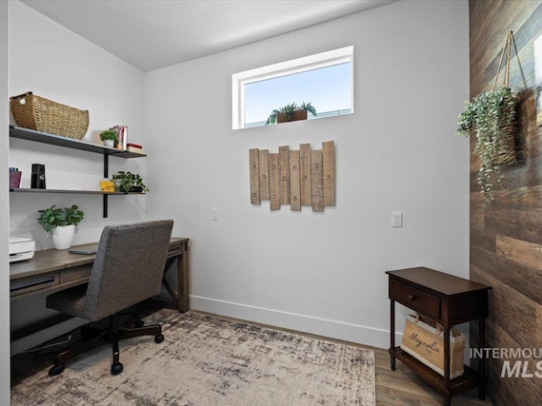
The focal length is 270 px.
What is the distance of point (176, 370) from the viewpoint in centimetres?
185

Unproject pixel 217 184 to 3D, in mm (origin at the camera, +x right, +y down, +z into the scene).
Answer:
(-534, -183, 2761)

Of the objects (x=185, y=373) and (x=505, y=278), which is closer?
(x=505, y=278)

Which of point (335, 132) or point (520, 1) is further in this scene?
point (335, 132)

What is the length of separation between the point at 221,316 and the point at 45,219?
1704 mm

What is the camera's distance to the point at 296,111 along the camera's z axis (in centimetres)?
242

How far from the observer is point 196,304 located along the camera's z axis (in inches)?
114

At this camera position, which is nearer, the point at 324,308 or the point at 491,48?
the point at 491,48

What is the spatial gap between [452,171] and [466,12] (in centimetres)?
109

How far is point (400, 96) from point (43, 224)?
2937 millimetres

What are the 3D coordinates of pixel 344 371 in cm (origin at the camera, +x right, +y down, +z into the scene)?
(49, 112, 179)

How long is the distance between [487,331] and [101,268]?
2.30m

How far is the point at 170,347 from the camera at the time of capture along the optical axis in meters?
2.13

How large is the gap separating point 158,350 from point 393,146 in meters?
2.37

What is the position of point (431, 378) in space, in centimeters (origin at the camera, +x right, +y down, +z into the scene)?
(90, 99, 148)

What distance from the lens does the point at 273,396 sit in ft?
5.21

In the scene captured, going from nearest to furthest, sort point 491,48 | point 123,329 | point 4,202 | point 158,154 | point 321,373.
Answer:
1. point 4,202
2. point 491,48
3. point 321,373
4. point 123,329
5. point 158,154

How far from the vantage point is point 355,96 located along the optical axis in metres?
2.16

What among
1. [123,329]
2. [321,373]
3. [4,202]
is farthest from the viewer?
[123,329]

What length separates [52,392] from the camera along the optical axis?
1664 millimetres

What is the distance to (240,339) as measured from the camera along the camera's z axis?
2235 mm

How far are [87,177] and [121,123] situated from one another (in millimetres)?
696

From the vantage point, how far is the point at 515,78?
1.21 meters
